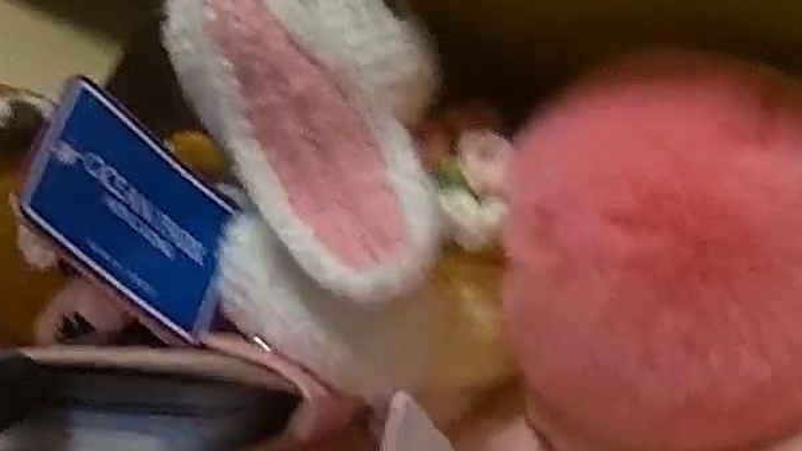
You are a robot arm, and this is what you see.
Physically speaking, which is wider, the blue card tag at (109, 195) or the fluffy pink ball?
the fluffy pink ball
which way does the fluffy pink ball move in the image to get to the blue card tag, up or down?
up
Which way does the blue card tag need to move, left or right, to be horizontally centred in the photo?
right
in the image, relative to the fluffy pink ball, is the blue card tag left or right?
left
